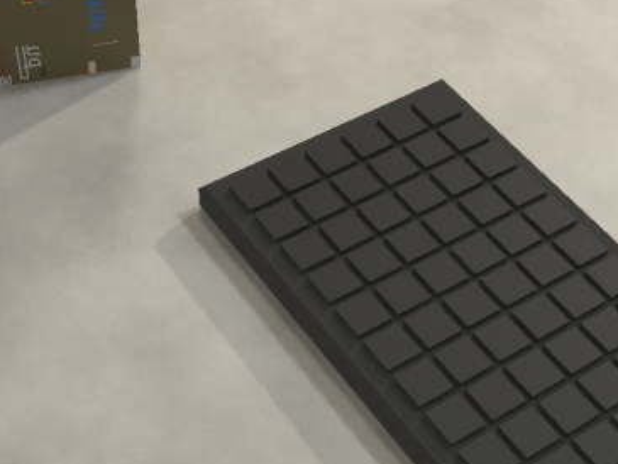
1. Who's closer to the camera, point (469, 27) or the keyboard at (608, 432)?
the keyboard at (608, 432)
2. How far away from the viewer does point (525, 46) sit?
62.3 cm
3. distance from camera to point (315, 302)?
49.5 cm
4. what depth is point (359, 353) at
48.0 cm
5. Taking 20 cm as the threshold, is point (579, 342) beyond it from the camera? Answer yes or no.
yes
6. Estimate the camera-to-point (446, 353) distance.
47.8 cm
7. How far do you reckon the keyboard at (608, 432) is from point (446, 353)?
6.6 cm
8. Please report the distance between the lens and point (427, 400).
46.3 cm
